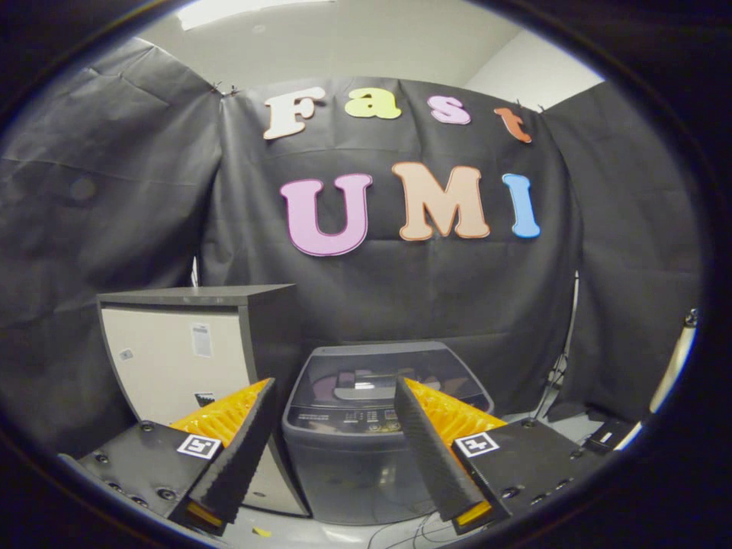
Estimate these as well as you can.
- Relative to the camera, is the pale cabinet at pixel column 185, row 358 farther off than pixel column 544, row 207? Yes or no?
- no
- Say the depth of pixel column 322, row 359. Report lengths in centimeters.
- Around 54.7 centimeters.
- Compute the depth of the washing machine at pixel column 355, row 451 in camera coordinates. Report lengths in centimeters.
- About 29.2 centimeters from the camera.
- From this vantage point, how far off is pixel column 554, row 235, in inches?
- Looks like 32.0 inches.
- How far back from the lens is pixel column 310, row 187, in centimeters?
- About 74.6 centimeters.
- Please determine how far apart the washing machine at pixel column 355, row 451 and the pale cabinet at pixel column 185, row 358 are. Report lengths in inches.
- Straight line: 12.4 inches.
